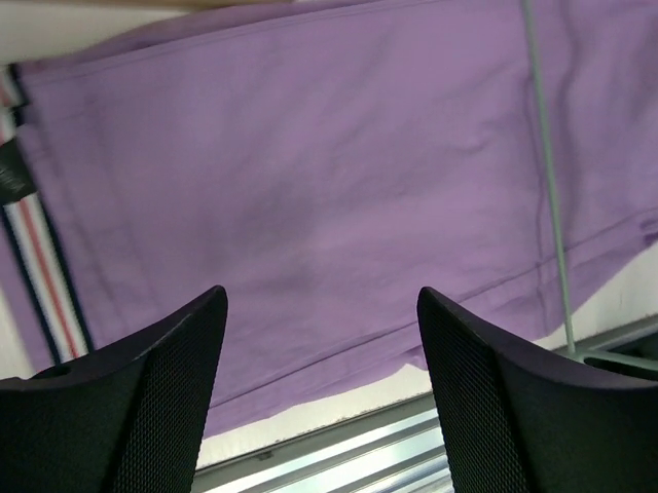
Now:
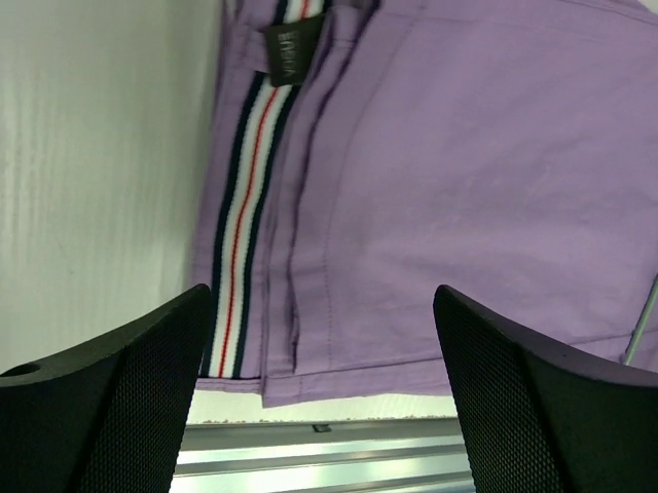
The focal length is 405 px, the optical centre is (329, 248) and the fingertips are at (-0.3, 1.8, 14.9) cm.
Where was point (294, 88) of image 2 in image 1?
[39, 194]
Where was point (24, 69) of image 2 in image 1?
out of view
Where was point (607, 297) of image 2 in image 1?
[476, 246]
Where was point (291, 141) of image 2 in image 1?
[65, 234]
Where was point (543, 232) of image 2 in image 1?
[370, 216]
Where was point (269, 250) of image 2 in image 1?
[101, 325]
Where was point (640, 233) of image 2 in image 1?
[474, 180]
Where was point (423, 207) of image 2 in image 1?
[234, 238]
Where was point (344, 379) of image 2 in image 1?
[223, 412]
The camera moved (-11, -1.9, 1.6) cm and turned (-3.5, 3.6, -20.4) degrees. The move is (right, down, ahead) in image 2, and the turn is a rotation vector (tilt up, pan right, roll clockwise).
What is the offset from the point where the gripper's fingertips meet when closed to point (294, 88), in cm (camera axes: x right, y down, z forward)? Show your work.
Match in image 1: (39, 194)
Lens distortion: small
Without the rotation = (39, 194) rotated by (3.5, -3.6, 20.4) degrees = (38, 57)
Disparity in x = 38 - 294 = -256 px
Pixels from centre = 38 - 329 = -291 px
Depth = (focal length * move right - pixels from centre * move ahead) / disparity = (405 * (-11) - (-291) * 1.6) / (-256) = (-4455 - (-465.6)) / (-256) = -3989.4 / (-256) = 15.6 cm
Right of the camera = (x - centre x) * depth / focal length = (294 - 329) * 15.6 / 405 = -1.3 cm
Down from the camera = (y - centre y) * depth / focal length = (88 - 248) * 15.6 / 405 = -6.2 cm
Offset = (right, down, depth) - fingertips = (-1.3, -6.2, 15.6) - (-0.3, 1.8, 14.9) = (-1.0, -8.0, 0.7) cm
Would closing now pinch that exact spot? no
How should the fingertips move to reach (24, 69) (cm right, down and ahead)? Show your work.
Match in image 1: out of view, so can't triangulate
Depth ~ 15.0 cm
Right of the camera ~ -11.5 cm
Down from the camera ~ -6.7 cm
Offset = (right, down, depth) - fingertips = (-11.5, -6.7, 15.0) - (-0.3, 1.8, 14.9) = (-11.2, -8.5, 0.1) cm
Would closing now pinch that exact spot? no
